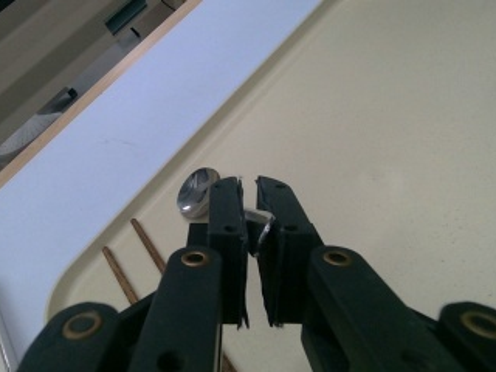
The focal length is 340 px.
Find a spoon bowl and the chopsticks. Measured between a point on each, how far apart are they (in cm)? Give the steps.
Spoon bowl: at (197, 191), depth ≈ 22.2 cm
Chopsticks: at (121, 275), depth ≈ 21.4 cm
Offset in the image plane ≈ 7.2 cm
Depth offset = 22.2 - 21.4 = 0.8 cm
Distance = sqrt(offset in the image plane^2 + depth offset^2) = sqrt(7.2^2 + 0.8^2) = 7.2 cm
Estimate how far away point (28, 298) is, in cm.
24.7
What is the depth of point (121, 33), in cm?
140.7
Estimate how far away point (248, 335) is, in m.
0.161
